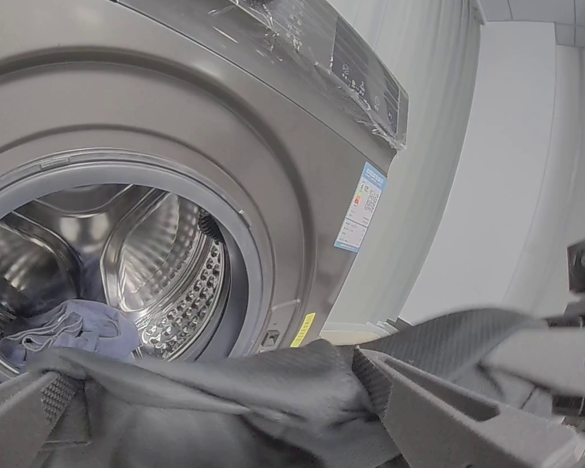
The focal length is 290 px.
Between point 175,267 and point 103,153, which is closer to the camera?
point 103,153

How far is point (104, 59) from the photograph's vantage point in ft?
0.45

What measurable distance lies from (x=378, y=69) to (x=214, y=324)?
37.5 cm

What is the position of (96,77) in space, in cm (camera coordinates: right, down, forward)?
(-12.0, -10.2, 13.9)

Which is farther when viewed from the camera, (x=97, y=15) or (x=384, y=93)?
(x=384, y=93)

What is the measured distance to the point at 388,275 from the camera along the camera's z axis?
203.3 centimetres

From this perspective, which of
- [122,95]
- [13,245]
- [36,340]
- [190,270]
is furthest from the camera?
[190,270]

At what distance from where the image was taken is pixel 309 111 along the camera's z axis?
260mm

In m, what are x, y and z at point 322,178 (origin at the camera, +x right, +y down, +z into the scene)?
(0.032, -0.057, 0.305)

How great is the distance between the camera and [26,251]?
354mm

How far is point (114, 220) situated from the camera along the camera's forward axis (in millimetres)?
424

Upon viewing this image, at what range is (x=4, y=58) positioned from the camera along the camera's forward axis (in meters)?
0.09

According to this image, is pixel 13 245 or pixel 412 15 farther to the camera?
pixel 412 15

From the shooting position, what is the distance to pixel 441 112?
1847mm

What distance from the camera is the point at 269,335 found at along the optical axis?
34.9cm

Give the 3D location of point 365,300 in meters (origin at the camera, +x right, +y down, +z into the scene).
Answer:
(0.491, 0.432, 1.933)

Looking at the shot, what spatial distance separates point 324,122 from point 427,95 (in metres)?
1.74

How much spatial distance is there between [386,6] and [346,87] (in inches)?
52.30

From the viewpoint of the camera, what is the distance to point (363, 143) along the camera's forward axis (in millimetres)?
333

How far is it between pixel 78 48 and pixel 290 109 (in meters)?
0.17

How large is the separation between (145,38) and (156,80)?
30 millimetres

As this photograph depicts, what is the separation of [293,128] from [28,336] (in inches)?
15.71

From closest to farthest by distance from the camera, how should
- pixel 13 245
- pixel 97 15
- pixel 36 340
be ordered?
1. pixel 97 15
2. pixel 36 340
3. pixel 13 245
